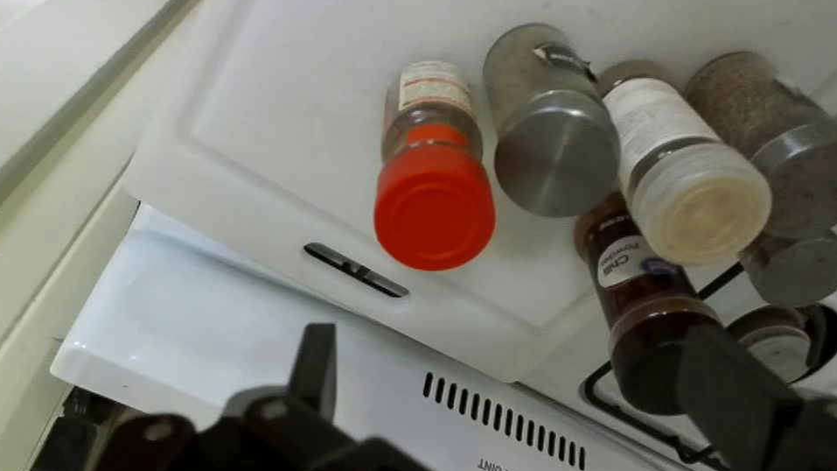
1. Would denying that the dark bottle located at (637, 296) is to the left of the red jar be a mistake?
No
2. If the arm must stay on the far side of the grey bottle located at (778, 138) from the red jar, which side of the grey bottle located at (778, 138) should it be on, right or left?
Right
